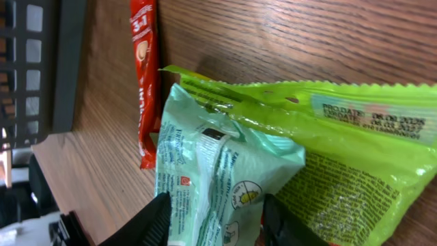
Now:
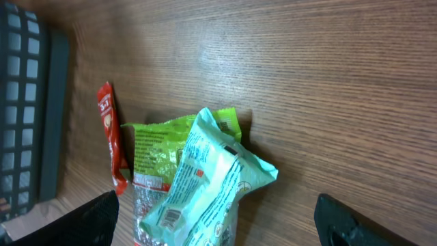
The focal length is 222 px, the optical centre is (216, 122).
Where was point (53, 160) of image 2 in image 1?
[69, 87]
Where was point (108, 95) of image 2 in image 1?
[148, 7]
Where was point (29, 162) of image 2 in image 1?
[38, 85]
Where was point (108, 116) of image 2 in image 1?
[143, 43]
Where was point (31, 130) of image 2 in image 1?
[38, 42]
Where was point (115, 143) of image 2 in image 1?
[148, 92]
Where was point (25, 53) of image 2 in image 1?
out of view
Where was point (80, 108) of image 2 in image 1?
[106, 23]
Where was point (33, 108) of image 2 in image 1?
[40, 9]
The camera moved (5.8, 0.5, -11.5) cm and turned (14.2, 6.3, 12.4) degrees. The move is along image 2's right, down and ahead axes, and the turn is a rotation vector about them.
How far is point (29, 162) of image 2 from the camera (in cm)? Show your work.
Same point in image 1: (38, 85)
Lens distortion: small
With the camera's turn undone = (38, 85) rotated by (-14.2, -6.3, -12.4) degrees = (-7, 186)
Shift in x = -7 − 29 = -36 px
Pixels from centre = -7 − 216 = -223 px
Depth = (focal length × move right − pixels from centre × move ahead) ÷ shift = (222 × 5.8 − (-223) × (-11.5)) ÷ (-36) = (1287.6 − 2564.5) ÷ (-36) = -1276.9 ÷ (-36) = 35.5 cm
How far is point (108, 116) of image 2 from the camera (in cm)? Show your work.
Same point in image 1: (143, 43)
Lens distortion: small
With the camera's turn undone = (143, 43) rotated by (-14.2, -6.3, -12.4) degrees = (109, 118)
Shift in y = 118 − 116 = 2 px, too small to triangulate
Estimated depth ≈ 30.0 cm
